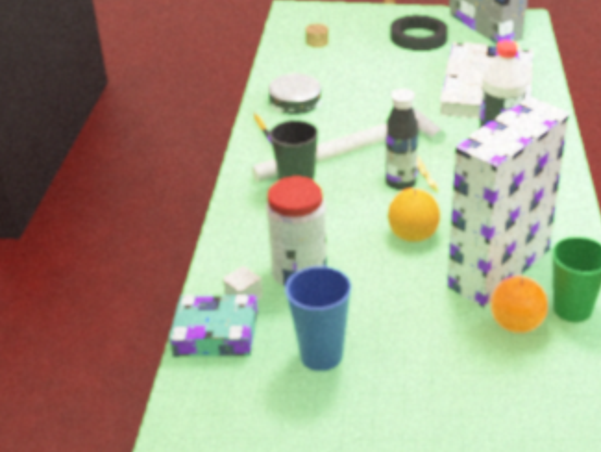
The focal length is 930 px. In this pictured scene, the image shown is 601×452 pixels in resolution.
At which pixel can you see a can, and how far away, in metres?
(294, 95), 1.485 metres

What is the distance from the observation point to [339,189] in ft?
4.387

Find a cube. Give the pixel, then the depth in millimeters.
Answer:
(243,284), 1138 millimeters

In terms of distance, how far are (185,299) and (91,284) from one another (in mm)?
1173

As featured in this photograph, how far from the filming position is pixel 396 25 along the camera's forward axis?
5.585 ft

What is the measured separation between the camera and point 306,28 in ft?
5.526

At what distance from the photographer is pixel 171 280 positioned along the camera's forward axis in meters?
2.244

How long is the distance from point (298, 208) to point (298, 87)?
0.454 meters

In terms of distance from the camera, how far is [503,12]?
1.630 metres

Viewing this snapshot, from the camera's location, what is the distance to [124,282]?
2.248 meters

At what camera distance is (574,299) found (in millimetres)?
1067

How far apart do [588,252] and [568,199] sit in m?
0.217

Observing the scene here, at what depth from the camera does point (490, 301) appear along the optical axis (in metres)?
1.088

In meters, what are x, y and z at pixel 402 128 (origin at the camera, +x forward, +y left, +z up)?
(1.266, -0.138, 0.133)

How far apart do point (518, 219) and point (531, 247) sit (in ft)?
0.256

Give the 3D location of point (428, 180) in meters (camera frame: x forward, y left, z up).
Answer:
(1.330, -0.182, 0.065)
